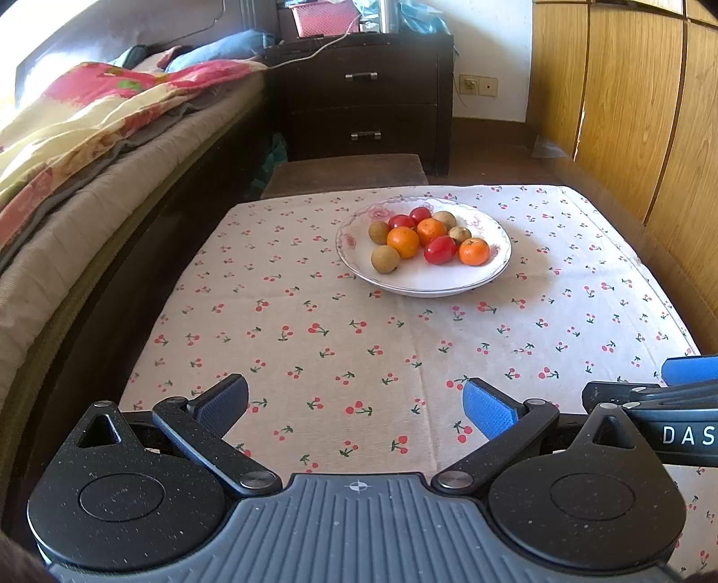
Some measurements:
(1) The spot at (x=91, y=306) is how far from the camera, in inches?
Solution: 10.4 inches.
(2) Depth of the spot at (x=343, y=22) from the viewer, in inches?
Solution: 33.6 inches.
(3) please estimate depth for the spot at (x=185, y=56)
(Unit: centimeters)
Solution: 79.5 centimeters.
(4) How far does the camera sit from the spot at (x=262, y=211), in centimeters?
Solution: 49.2 centimeters.
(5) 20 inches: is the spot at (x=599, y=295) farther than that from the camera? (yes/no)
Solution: No.
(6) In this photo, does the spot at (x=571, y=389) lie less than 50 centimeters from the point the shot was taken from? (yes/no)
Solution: Yes.
